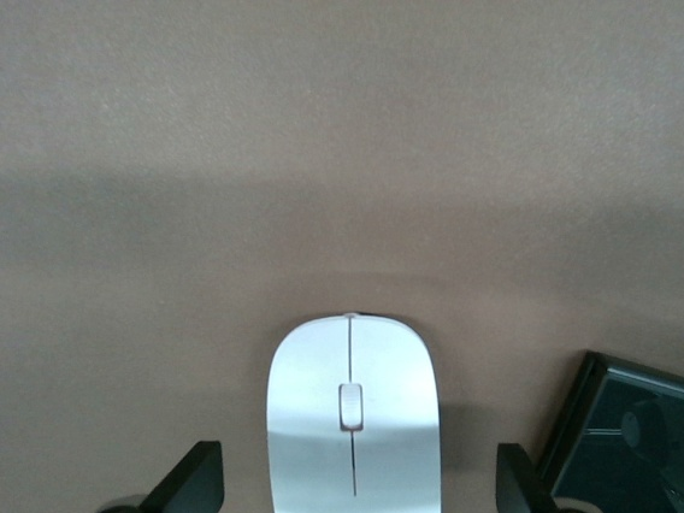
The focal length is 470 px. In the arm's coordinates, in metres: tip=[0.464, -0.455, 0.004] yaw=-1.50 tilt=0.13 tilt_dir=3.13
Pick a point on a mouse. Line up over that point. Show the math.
Mouse: at (354, 447)
Spot straight below the gripper: (359, 470)
Gap right in the image ≈ 0.000 m
Gap up in the image ≈ 0.014 m
Image right, in the arm's axes = (cos(yaw), sin(yaw)) = (cos(-1.50), sin(-1.50)) = (0.071, -0.997)
Image up, in the arm's axes = (-sin(yaw), cos(yaw)) = (0.997, 0.071)
Move = gap right × image right + gap up × image up = 0.000 × (0.071, -0.997) + 0.014 × (0.997, 0.071) = (0.014, 0.001) m
Goal = tip + move = (0.464, -0.455) + (0.014, 0.001) = (0.478, -0.454) m
Distance to move = √(0.014² + 0.001²) = 0.014 m
Lined up before moving (within 0.02 m)? 0.014 < 0.02, so yes
